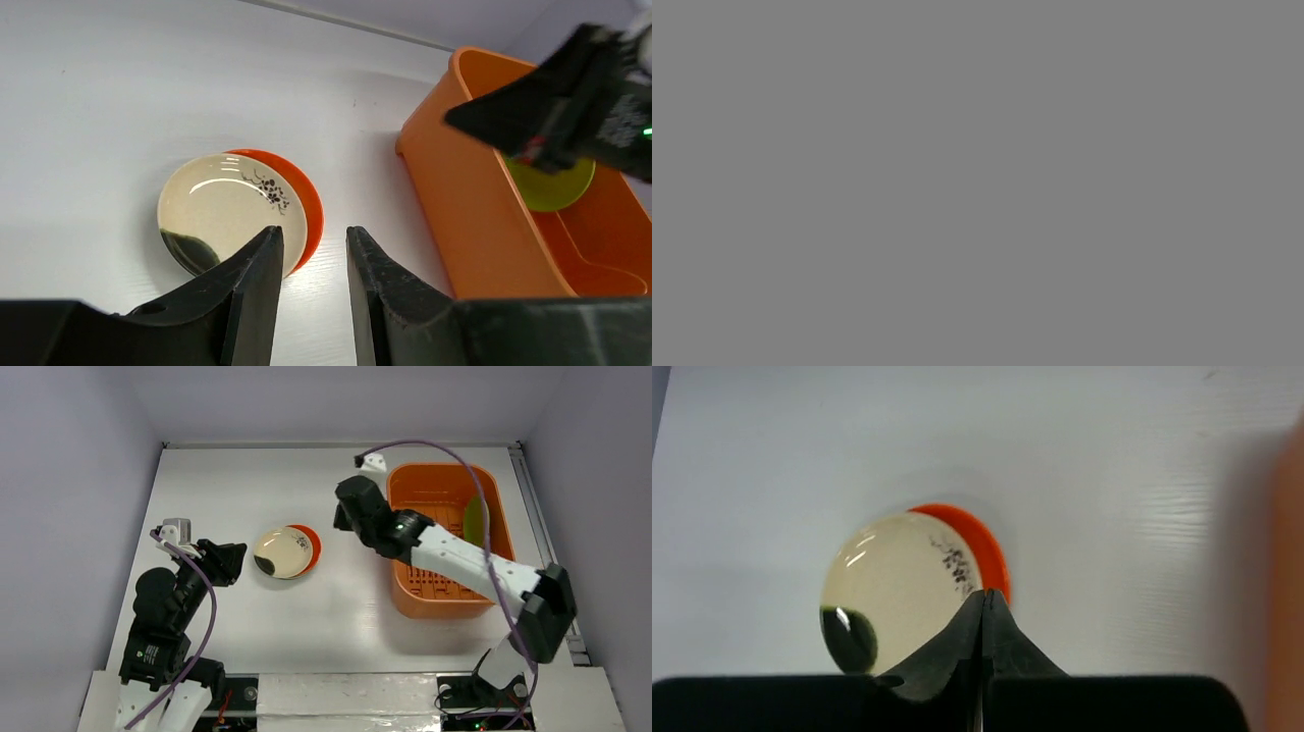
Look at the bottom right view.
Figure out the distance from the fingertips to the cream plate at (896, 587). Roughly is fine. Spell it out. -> twenty-five centimetres
